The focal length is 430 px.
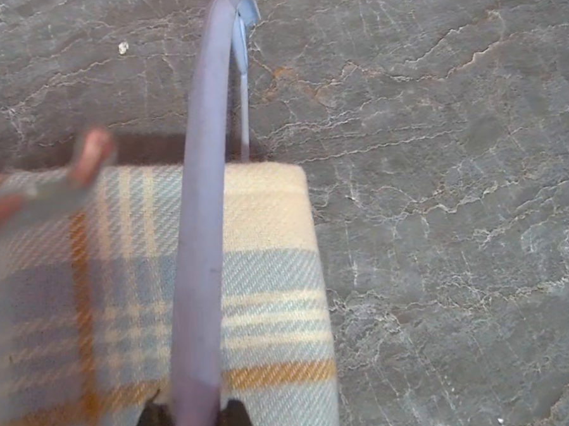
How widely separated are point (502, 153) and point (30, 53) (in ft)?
0.976

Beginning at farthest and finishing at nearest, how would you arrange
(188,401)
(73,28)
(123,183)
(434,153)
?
1. (434,153)
2. (73,28)
3. (123,183)
4. (188,401)

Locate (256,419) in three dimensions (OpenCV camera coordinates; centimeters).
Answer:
(-1.2, 7.1, 16.3)

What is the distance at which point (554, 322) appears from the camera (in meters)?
0.295

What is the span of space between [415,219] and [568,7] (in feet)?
0.761

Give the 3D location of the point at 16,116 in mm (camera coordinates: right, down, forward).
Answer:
(-136, -46, 192)

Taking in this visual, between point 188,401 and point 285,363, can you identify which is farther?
point 285,363

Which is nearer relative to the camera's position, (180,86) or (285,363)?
(285,363)

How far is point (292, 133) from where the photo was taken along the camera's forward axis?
0.255m

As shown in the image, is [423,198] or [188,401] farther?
[423,198]

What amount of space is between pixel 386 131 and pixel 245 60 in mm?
97

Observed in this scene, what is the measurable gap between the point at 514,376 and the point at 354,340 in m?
0.097

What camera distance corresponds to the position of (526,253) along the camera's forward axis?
0.300 metres

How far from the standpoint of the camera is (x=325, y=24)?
0.283 meters

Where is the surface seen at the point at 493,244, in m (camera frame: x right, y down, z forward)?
(0.120, 0.016, 0.292)

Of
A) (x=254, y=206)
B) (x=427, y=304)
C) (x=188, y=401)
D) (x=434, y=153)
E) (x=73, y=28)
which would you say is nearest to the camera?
(x=188, y=401)

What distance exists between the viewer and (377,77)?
289mm

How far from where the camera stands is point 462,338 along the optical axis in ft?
0.876

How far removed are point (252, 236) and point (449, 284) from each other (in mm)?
142

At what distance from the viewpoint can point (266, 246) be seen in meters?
0.183

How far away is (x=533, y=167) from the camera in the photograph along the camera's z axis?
32.1cm

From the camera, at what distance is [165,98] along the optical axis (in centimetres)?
22.7
